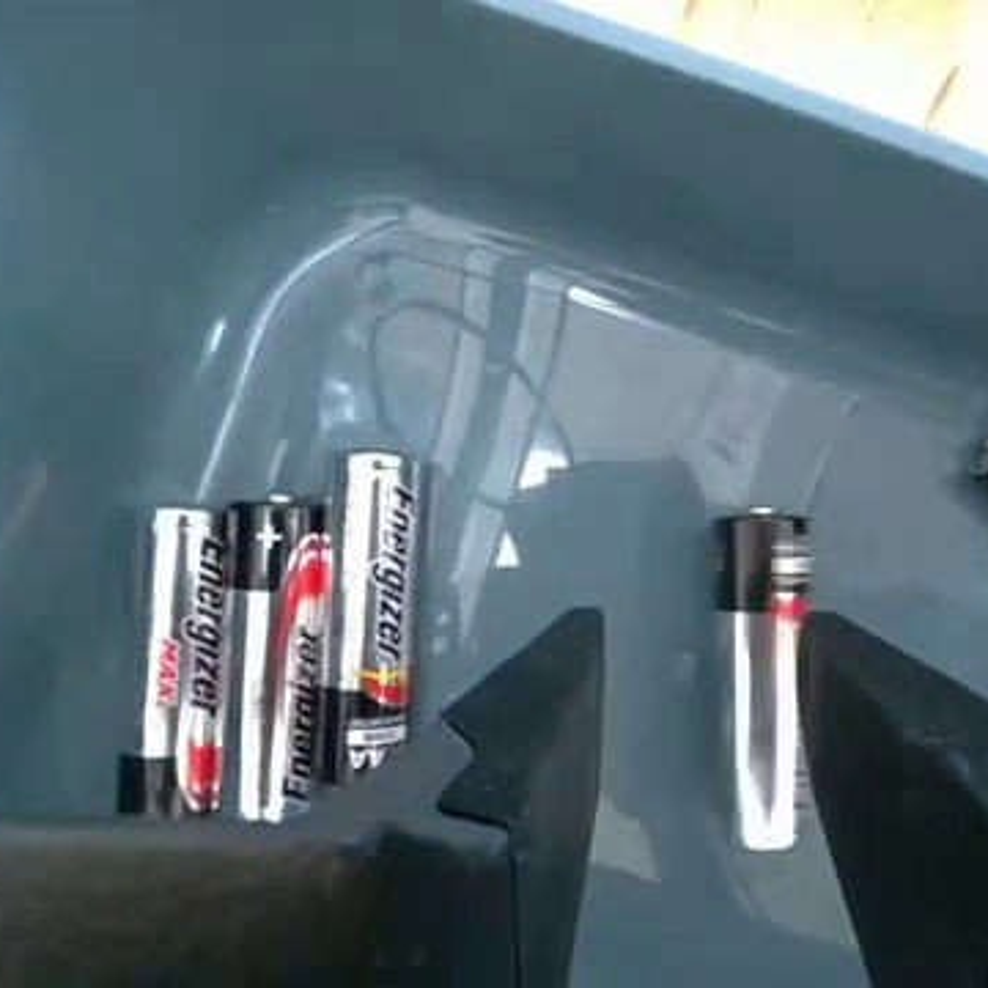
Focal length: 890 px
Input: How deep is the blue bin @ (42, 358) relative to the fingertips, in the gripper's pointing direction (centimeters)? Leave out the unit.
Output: 1.3
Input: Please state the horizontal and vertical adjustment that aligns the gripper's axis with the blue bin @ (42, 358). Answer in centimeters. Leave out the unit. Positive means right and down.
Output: [-8.3, -3.5]
